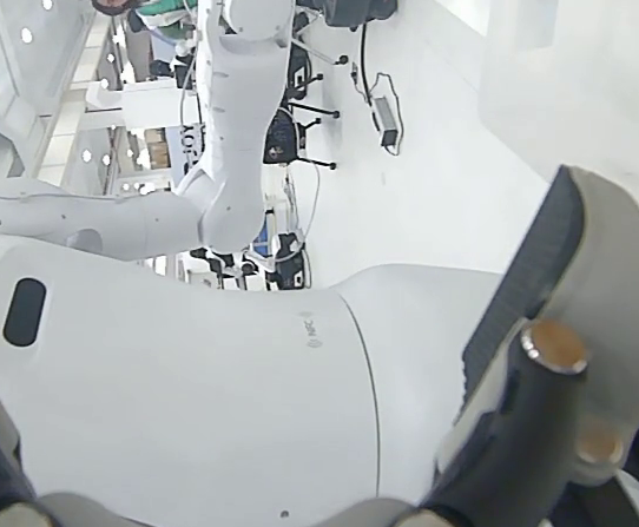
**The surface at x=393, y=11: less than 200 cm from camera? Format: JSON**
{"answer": false}

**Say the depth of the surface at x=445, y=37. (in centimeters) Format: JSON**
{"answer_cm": 214.4}

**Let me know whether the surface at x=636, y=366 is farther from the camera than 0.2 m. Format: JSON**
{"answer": false}

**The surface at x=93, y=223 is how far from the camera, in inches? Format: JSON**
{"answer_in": 26.2}

